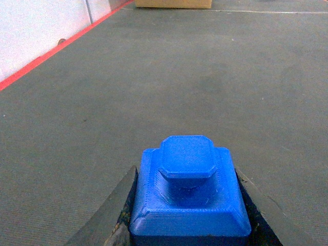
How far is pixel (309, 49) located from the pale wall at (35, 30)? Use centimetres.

92.3 centimeters

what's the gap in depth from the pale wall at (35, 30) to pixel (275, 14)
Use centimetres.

38.6 centimeters

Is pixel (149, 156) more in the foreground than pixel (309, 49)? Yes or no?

Yes

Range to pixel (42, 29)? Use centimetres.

71.2 centimeters

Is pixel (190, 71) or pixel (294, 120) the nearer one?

Pixel (294, 120)

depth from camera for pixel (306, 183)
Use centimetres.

29.6 centimeters

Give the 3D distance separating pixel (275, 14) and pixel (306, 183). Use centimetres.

108.4 centimeters

